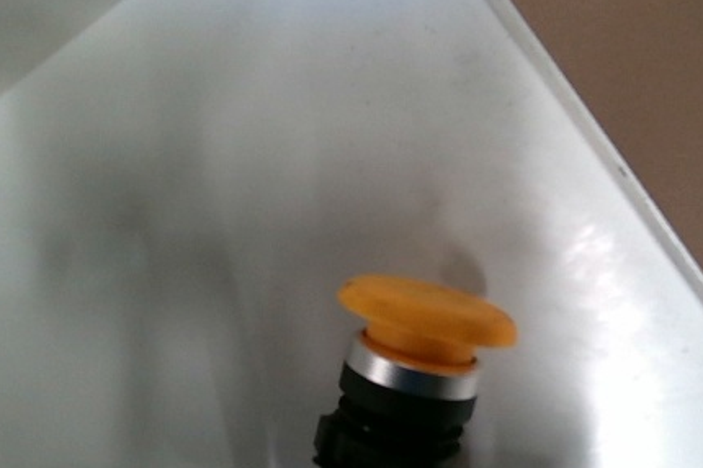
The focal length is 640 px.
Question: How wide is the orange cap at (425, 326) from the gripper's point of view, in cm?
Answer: 1.8 cm.

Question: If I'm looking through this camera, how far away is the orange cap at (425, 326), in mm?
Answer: 129 mm.

